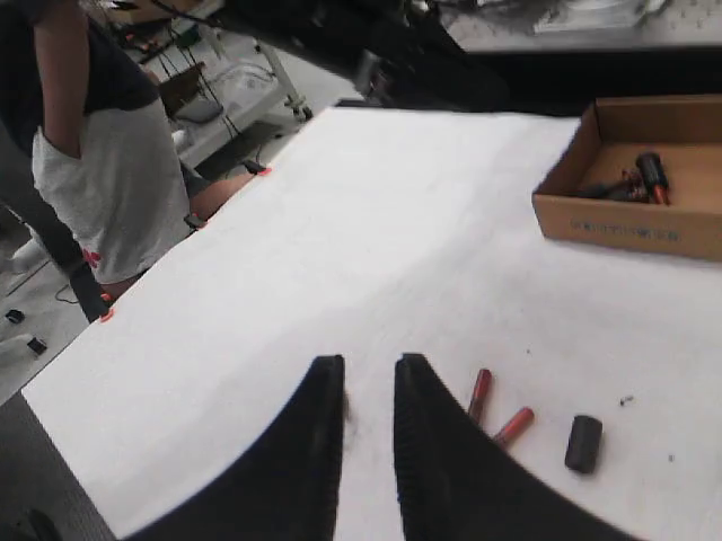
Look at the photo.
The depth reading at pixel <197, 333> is 60.4 centimeters.
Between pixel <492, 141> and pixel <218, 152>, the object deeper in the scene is pixel <218, 152>.
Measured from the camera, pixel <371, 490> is 38.9 centimeters away.
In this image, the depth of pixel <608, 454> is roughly 33.9 centimeters.
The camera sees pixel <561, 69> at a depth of 62.8 centimeters.
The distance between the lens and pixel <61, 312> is 212.9 centimeters.
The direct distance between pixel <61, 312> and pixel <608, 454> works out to 222.3 centimeters.
